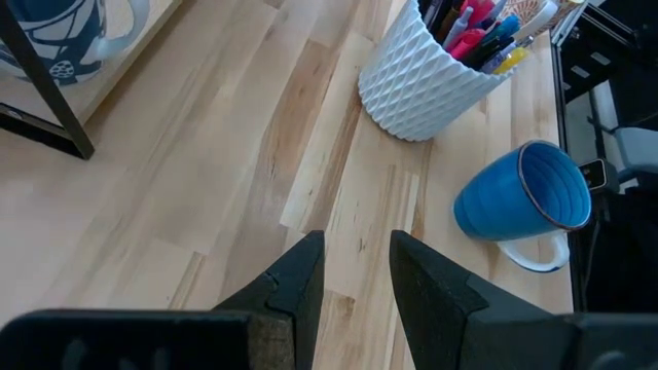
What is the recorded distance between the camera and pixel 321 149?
1.131 ft

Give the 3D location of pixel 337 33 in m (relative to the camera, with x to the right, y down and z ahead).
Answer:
(0.008, -0.195, 0.418)

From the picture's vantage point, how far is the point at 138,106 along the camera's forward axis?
0.291 m

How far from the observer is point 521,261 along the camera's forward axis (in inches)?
13.32

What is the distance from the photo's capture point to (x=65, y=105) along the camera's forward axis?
0.666 feet

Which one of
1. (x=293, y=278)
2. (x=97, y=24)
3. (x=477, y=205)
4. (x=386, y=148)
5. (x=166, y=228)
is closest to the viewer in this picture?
(x=293, y=278)

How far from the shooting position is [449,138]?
0.421 metres

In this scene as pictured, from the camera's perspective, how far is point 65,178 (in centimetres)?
25.1

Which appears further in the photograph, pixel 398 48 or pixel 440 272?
pixel 398 48

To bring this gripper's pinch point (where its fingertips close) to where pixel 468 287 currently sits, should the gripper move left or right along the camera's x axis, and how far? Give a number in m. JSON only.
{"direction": "right", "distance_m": 0.018}

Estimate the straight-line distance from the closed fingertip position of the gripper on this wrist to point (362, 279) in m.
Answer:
0.211

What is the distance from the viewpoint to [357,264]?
312 mm

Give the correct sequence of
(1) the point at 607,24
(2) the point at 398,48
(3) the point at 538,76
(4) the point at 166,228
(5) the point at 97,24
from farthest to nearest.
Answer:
(1) the point at 607,24
(3) the point at 538,76
(2) the point at 398,48
(4) the point at 166,228
(5) the point at 97,24

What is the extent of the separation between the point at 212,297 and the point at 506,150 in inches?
16.12

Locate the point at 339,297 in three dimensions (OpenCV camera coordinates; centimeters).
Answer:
(0.8, 9.7, 29.5)

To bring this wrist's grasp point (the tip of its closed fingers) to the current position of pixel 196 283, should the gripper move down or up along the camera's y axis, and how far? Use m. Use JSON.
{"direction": "down", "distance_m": 0.055}

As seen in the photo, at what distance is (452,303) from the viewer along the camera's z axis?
6.3 centimetres

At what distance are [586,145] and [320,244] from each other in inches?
24.26

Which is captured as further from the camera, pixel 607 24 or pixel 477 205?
pixel 607 24

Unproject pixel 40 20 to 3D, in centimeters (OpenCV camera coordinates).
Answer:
(-15.2, -8.8, 17.3)

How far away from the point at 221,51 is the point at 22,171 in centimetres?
20.0

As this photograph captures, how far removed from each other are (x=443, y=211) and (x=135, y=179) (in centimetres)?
30.6

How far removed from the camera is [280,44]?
0.377 metres

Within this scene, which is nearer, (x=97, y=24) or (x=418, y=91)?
(x=97, y=24)

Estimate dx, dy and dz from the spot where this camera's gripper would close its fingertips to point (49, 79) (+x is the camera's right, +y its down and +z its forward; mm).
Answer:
(-163, -78, 70)

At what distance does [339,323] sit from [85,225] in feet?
0.700

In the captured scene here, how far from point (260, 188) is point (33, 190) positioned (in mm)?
166
